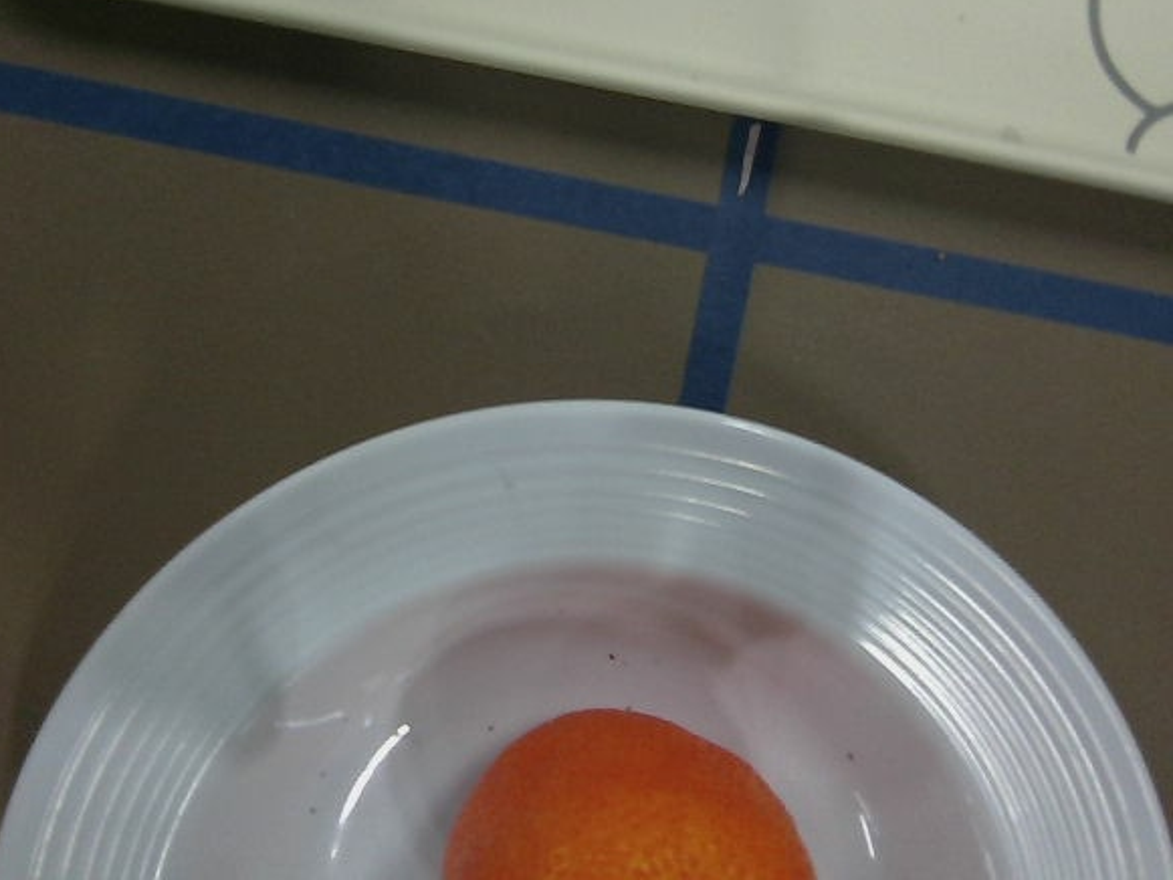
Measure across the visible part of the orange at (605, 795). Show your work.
Physical size: about 5.6 cm
Opposite edges: (471, 795), (776, 795)
Size in the image = 776 - 471 = 305 px
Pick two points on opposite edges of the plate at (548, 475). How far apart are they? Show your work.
Physical size: about 17.1 cm
Opposite edges: (97, 640), (1075, 640)
Size in the image = 1075 - 97 = 978 px
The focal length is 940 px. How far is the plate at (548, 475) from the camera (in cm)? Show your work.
Depth = focal length * physical size / size in the image = 940 * 17.1 / 978 = 16.4 cm
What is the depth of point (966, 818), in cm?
17.6
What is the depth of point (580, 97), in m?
0.196
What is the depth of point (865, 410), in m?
0.200
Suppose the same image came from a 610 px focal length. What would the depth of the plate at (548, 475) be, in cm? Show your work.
Depth = focal length * physical size / size in the image = 610 * 17.1 / 978 = 10.7 cm
